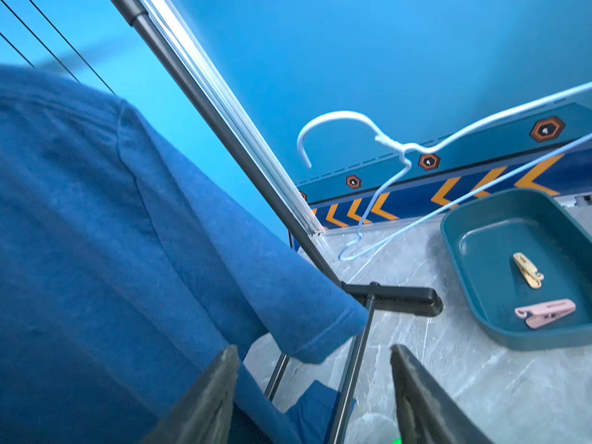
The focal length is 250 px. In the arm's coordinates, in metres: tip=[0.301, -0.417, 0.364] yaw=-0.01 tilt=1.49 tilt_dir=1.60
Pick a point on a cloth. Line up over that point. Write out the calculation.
Cloth: at (127, 272)
Spot straight below the gripper: below the image
Offset right in the image ≈ -0.115 m
Offset up in the image ≈ 0.065 m
Image right, in the arm's axes = (cos(yaw), sin(yaw)) = (cos(-0.01), sin(-0.01)) = (1.000, -0.010)
Image up, in the arm's axes = (-sin(yaw), cos(yaw)) = (0.010, 1.000)
Move = offset right · image right + offset up · image up = -0.115 · (1.000, -0.010) + 0.065 · (0.010, 1.000) = (-0.114, 0.066) m
New position = tip + move = (0.301, -0.417) + (-0.114, 0.066) = (0.187, -0.351) m
Distance to move = √((-0.114)² + 0.066²) = 0.132 m
Lined up already (within 0.02 m)? 0.132 ≥ 0.02, so no
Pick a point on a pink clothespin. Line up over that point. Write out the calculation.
Pink clothespin: at (546, 312)
Spot straight below the gripper: below the image
Offset right in the image ≈ 0.173 m
Offset up in the image ≈ 0.161 m
Image right, in the arm's axes = (cos(yaw), sin(yaw)) = (cos(-0.01), sin(-0.01)) = (1.000, -0.010)
Image up, in the arm's axes = (-sin(yaw), cos(yaw)) = (0.010, 1.000)
Move = offset right · image right + offset up · image up = 0.173 · (1.000, -0.010) + 0.161 · (0.010, 1.000) = (0.175, 0.159) m
New position = tip + move = (0.301, -0.417) + (0.175, 0.159) = (0.476, -0.258) m
Distance to move = √(0.175² + 0.159²) = 0.236 m
Lined up already (within 0.02 m)? 0.236 ≥ 0.02, so no
